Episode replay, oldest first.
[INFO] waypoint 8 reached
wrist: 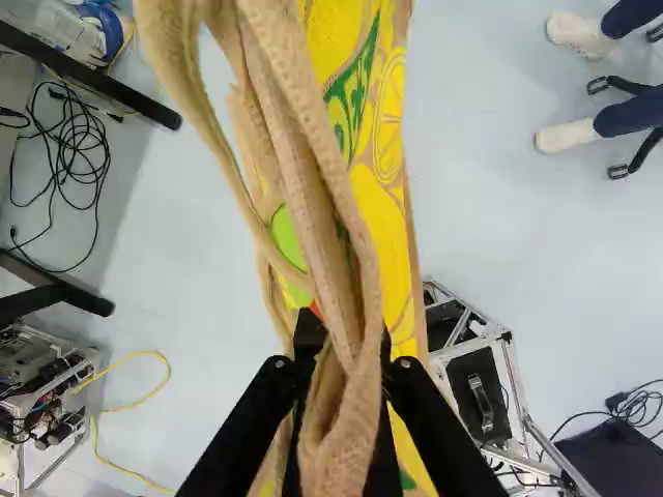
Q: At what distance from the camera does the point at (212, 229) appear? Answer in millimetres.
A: Approximately 1073 millimetres
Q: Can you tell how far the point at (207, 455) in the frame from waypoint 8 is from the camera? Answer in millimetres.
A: Approximately 86 millimetres
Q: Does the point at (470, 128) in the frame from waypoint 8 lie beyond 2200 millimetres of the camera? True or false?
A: False
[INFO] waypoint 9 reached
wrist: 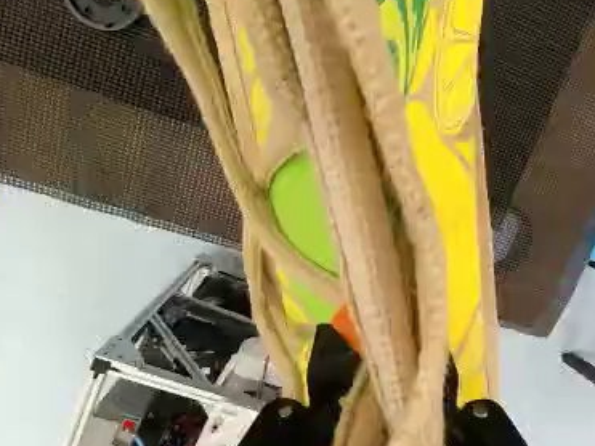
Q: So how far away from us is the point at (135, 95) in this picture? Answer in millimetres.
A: Approximately 435 millimetres
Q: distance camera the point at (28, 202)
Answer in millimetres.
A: Approximately 1155 millimetres
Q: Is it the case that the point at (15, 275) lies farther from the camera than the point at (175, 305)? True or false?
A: True
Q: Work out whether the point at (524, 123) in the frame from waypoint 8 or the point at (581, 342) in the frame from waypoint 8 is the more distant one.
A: The point at (581, 342) in the frame from waypoint 8
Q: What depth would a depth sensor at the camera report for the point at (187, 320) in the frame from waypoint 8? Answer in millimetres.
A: Approximately 1148 millimetres
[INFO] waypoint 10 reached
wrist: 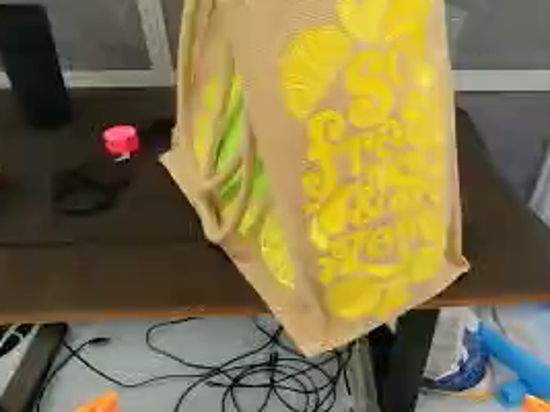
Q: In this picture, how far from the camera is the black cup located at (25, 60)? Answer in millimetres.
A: Approximately 824 millimetres
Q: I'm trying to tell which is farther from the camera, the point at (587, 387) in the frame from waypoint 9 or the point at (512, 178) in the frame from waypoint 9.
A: The point at (587, 387) in the frame from waypoint 9
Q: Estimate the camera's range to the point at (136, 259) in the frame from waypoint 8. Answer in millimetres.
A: Approximately 1086 millimetres
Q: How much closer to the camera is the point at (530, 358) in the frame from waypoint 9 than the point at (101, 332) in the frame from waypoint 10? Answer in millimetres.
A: 213 millimetres
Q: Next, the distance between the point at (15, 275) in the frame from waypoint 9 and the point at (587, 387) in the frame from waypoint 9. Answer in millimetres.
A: Approximately 1843 millimetres
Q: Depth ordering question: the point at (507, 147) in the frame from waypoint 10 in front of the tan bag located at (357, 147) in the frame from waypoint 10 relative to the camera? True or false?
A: False
